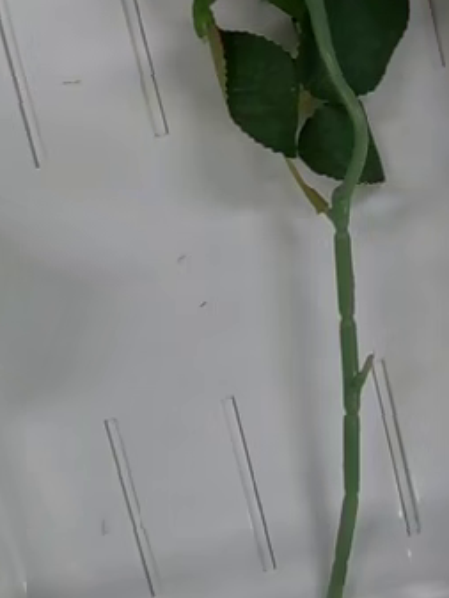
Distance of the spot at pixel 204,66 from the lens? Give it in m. 0.257 m
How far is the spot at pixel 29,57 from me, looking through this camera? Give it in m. 0.257 m
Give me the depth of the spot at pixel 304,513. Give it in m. 0.274 m
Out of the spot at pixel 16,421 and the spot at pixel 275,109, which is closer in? the spot at pixel 275,109
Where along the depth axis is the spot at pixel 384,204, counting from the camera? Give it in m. 0.263 m
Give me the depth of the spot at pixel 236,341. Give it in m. 0.268 m
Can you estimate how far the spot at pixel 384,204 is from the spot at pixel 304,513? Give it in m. 0.124 m
